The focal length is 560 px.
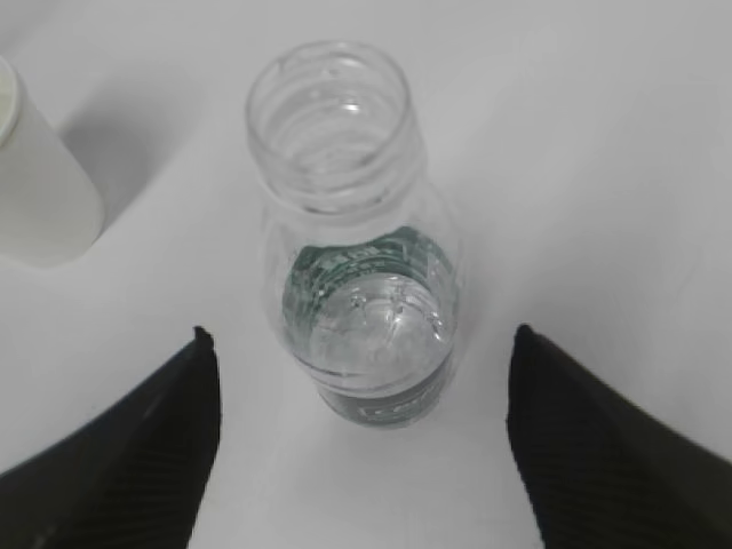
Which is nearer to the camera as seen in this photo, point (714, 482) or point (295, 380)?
point (714, 482)

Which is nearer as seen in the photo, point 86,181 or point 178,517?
point 178,517

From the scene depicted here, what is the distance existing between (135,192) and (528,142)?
0.683ft

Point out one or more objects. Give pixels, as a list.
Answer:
- bottle [360,263]

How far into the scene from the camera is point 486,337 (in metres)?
0.248

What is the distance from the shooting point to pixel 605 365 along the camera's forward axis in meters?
0.238

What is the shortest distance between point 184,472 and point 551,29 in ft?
1.022

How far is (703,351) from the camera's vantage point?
0.238 m

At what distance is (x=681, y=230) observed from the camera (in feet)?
0.865

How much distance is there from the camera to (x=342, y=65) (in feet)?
1.048

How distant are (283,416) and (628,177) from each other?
0.200 m

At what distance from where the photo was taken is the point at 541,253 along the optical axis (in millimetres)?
264

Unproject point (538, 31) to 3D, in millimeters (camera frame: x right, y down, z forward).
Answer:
(97, -128, 324)

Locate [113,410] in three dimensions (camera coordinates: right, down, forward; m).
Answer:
(-0.040, 0.024, 0.089)

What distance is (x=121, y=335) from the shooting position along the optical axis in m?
0.265

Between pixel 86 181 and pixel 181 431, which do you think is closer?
pixel 181 431

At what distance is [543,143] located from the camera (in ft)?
0.954

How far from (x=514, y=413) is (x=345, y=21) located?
0.287m
